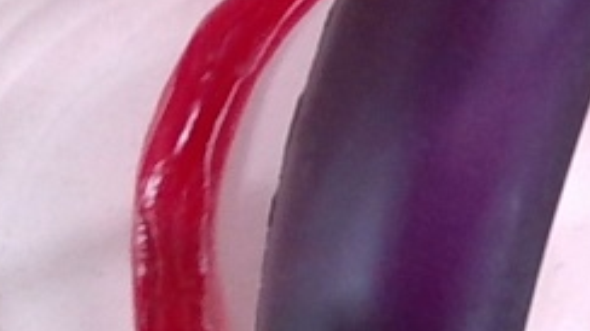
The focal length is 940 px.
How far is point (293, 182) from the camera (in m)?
0.128
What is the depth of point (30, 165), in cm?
21.4
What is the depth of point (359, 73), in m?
0.121
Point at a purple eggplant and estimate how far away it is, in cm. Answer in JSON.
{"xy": [472, 20], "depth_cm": 11.5}
